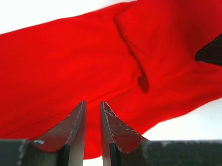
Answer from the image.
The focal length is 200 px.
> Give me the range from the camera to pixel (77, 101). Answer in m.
0.241 m
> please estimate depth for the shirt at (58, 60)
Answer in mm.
241 mm
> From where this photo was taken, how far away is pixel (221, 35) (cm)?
25.4 cm
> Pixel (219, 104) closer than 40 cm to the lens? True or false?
true
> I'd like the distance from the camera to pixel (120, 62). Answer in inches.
10.6 in
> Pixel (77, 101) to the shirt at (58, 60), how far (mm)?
56 mm
